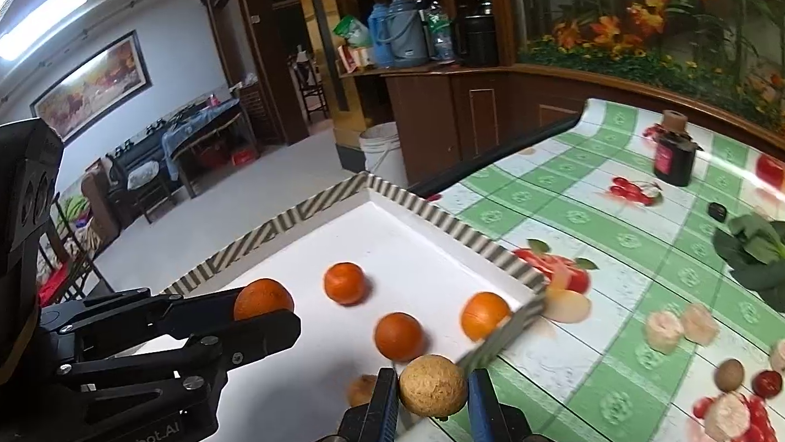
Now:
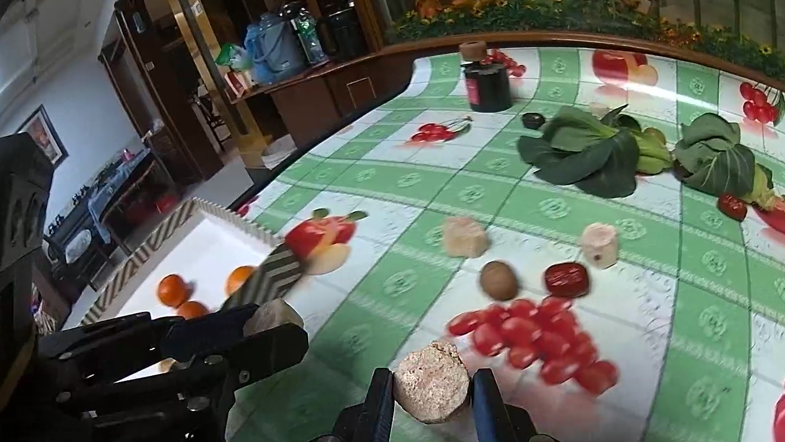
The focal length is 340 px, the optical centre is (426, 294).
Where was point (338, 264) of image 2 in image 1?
[581, 317]
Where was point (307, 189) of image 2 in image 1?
[507, 209]
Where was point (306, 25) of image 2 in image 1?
[435, 19]
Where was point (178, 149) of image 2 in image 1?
[266, 108]
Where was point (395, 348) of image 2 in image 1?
[655, 422]
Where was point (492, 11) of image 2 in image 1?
[630, 59]
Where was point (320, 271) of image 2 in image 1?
[561, 318]
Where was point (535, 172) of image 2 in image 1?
[731, 271]
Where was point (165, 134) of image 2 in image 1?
[257, 90]
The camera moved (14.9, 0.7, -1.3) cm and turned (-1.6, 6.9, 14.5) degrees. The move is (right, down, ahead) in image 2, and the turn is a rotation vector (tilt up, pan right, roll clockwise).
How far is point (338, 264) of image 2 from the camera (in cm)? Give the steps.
Match in image 1: (581, 317)
Lens distortion: too large to triangulate
Depth by eye ~ 24.8 cm
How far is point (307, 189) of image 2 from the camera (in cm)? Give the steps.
Match in image 1: (507, 209)
Lens distortion: too large to triangulate
Depth by eye ~ 34.7 cm
